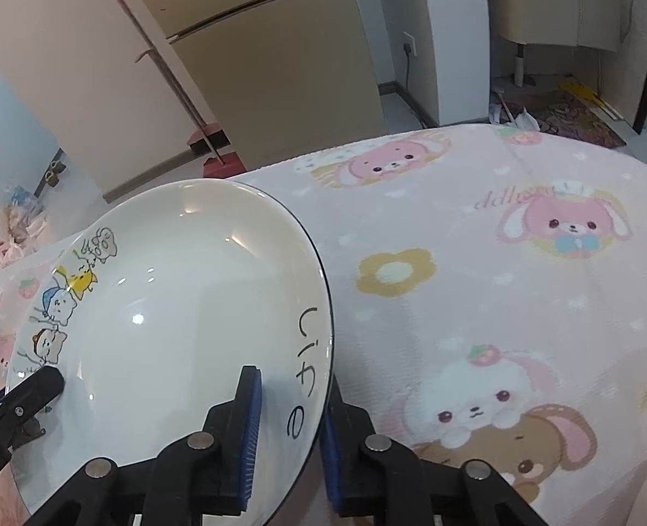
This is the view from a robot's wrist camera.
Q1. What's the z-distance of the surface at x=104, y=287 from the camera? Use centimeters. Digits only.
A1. 17.9

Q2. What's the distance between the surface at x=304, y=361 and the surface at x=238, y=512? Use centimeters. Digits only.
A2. 6.4

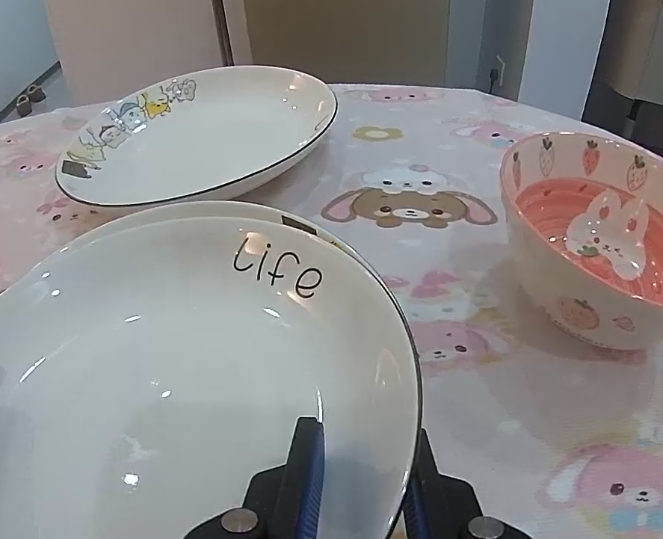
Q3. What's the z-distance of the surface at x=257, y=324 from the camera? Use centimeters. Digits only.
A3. 18.1

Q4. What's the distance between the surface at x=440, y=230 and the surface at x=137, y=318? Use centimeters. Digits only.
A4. 16.2

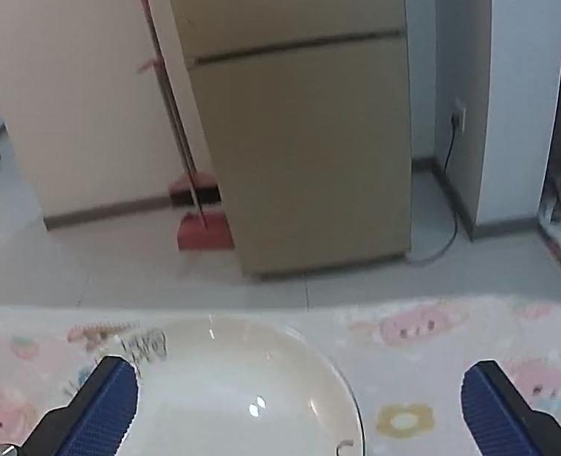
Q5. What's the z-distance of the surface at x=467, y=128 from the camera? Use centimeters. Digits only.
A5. 132.3

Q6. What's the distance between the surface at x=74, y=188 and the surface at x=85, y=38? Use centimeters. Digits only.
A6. 64.0

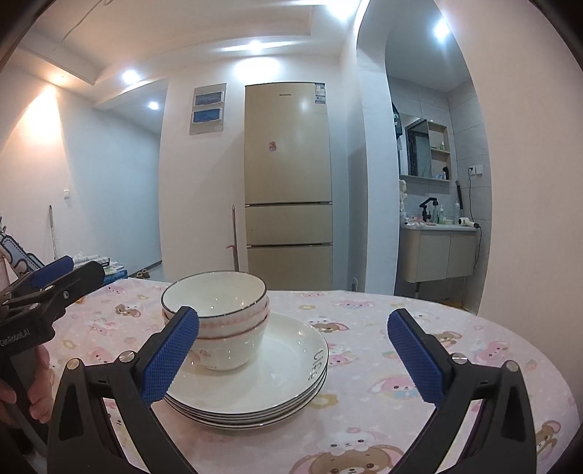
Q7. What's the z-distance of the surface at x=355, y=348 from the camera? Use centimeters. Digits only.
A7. 29.7

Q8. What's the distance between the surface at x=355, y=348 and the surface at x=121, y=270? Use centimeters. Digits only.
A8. 70.9

